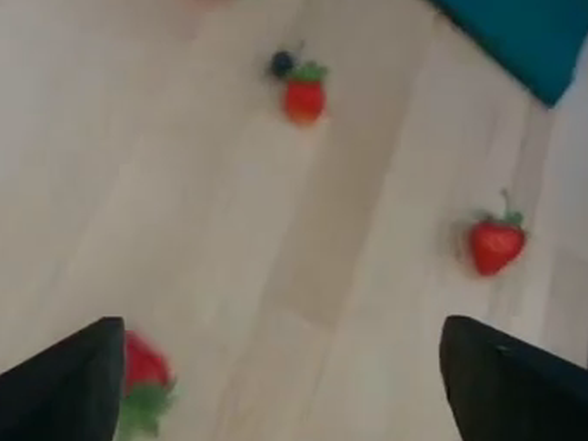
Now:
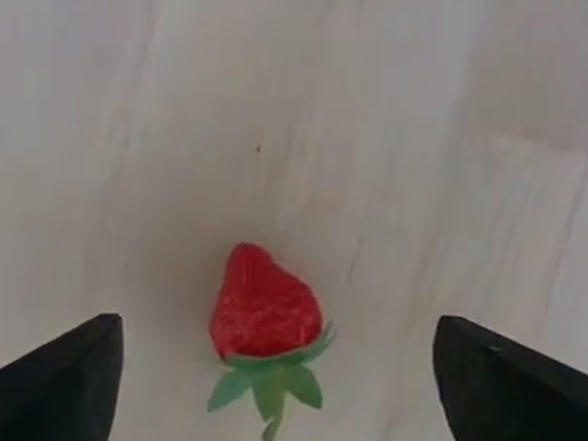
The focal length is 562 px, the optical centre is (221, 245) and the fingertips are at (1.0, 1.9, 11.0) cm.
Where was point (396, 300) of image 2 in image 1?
[211, 405]
